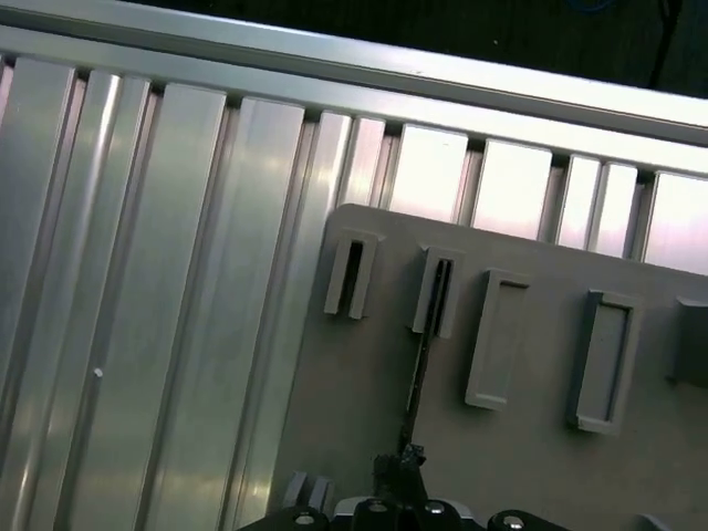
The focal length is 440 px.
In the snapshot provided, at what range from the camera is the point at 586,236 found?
201 mm

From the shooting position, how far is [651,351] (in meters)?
0.181

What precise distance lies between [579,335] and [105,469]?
0.721 ft

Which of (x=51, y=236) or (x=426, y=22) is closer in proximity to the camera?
(x=51, y=236)

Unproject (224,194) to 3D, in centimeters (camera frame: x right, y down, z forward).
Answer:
(-6.0, -3.6, 20.6)

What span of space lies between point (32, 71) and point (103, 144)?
5.0 cm

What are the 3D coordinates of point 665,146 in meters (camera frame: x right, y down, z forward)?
(0.145, -0.058, 0.201)

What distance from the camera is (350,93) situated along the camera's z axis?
0.205 meters

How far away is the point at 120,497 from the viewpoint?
0.660 feet

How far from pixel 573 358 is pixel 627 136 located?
0.108 m

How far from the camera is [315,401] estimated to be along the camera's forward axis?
0.186 metres

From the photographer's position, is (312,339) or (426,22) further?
(426,22)

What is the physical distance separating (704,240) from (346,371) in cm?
17.5

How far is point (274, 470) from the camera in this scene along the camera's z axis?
18.6cm

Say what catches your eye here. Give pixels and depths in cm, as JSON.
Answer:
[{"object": "table", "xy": [145, 278], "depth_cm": 20.6}, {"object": "memory stick", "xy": [423, 354], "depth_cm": 17.3}, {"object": "plate", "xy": [365, 366], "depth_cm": 18.6}, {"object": "slotted block", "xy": [437, 292], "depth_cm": 17.2}]

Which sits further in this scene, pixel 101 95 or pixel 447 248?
pixel 101 95

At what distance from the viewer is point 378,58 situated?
8.01 inches

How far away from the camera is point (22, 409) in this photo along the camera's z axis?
0.203 metres
